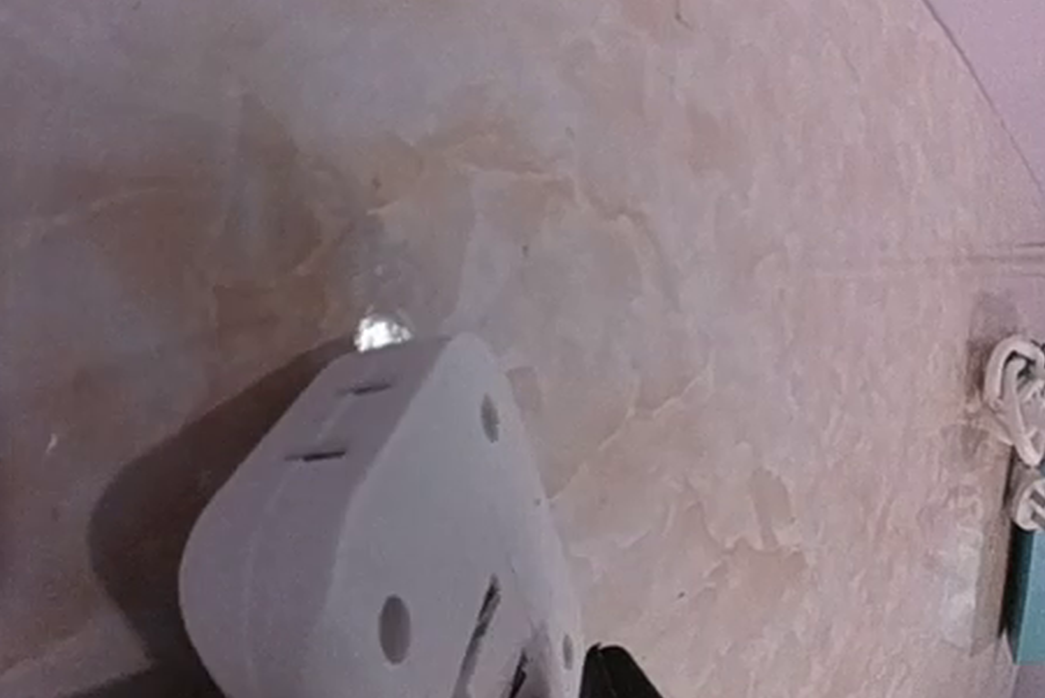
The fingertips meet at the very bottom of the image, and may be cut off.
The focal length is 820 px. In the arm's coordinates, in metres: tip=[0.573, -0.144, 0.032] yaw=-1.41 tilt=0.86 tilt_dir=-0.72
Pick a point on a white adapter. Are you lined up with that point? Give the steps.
White adapter: at (383, 624)
Where the gripper would land if lowered straight down: (450, 682)
Gap right in the picture ≈ -0.024 m
Gap up in the picture ≈ 0.020 m
Picture right, in the arm's axes = (cos(yaw), sin(yaw)) = (cos(-1.41), sin(-1.41)) = (0.160, -0.987)
Picture up, in the arm's axes = (-sin(yaw), cos(yaw)) = (0.987, 0.160)
Move = gap right · picture right + gap up · picture up = -0.024 · (0.160, -0.987) + 0.020 · (0.987, 0.160) = (0.016, 0.027) m
New position = tip + move = (0.573, -0.144) + (0.016, 0.027) = (0.589, -0.117) m
Distance to move = √(0.016² + 0.027²) = 0.031 m
Lined up (within 0.02 m)? 0.031 ≥ 0.02, so no
